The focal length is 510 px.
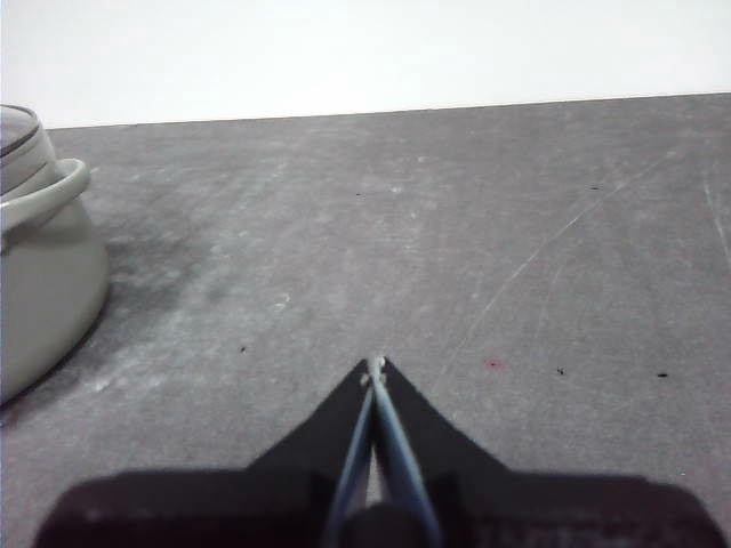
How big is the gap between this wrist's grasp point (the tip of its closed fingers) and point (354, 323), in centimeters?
21.3

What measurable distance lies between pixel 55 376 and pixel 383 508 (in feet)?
1.054

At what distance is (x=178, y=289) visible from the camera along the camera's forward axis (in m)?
0.405

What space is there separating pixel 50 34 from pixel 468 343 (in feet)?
2.651

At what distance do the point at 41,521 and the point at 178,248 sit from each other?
261 mm

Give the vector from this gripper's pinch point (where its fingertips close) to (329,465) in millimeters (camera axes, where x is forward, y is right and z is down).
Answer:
(-54, -7, 4)

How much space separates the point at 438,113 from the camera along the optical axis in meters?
0.726

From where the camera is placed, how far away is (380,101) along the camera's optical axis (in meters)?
0.750

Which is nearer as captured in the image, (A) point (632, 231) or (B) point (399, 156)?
(A) point (632, 231)

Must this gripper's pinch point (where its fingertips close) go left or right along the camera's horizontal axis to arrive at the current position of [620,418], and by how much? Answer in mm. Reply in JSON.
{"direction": "right", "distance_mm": 123}

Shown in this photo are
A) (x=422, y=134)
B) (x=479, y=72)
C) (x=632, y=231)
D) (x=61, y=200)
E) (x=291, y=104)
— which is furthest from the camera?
(x=291, y=104)

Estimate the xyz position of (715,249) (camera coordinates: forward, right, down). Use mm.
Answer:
(374, 246, -17)

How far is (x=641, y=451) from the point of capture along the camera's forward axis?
24.3cm

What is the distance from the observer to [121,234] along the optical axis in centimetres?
49.7

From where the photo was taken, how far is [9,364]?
28.6cm

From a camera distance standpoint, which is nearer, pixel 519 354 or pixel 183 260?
pixel 519 354

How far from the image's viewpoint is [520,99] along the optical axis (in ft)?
2.349

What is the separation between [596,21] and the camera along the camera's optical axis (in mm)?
646

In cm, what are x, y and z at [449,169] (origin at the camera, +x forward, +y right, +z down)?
(55.1, 8.0, -11.0)

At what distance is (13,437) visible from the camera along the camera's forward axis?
29.0 centimetres

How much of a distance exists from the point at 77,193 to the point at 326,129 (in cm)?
46.6

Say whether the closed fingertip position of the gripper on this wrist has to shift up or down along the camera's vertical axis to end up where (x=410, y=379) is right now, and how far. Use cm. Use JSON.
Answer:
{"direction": "down", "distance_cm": 3.6}

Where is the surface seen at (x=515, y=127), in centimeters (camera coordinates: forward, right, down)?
(64.0, 17.5, -18.0)

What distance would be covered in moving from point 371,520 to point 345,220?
400 millimetres

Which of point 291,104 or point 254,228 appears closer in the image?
point 254,228

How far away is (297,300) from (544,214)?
0.739 feet

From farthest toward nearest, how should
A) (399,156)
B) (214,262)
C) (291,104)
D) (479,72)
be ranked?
1. (291,104)
2. (479,72)
3. (399,156)
4. (214,262)
